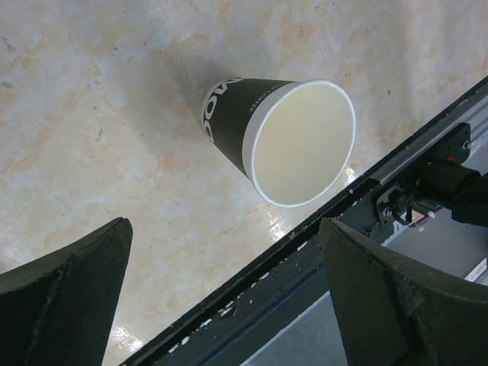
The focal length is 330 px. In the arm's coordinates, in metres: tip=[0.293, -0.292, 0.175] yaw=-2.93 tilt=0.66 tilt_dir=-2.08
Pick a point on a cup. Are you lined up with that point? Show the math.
Cup: pixel (300, 126)
Going straight down, the gripper lands at: (139, 142)
Offset right in the image ≈ 0.096 m
Offset up in the image ≈ 0.023 m
Image right, in the arm's axes = (cos(yaw), sin(yaw)) = (cos(-2.93), sin(-2.93)) = (-0.978, -0.210)
Image up, in the arm's axes = (-sin(yaw), cos(yaw)) = (0.210, -0.978)
Move = offset right × image right + offset up × image up = 0.096 × (-0.978, -0.210) + 0.023 × (0.210, -0.978) = (-0.089, -0.043) m
Goal = tip + move = (0.293, -0.292) + (-0.089, -0.043) = (0.204, -0.335) m
Length of the move = √((-0.089)² + (-0.043)²) = 0.099 m
Lined up (within 0.02 m)? 0.099 ≥ 0.02, so no
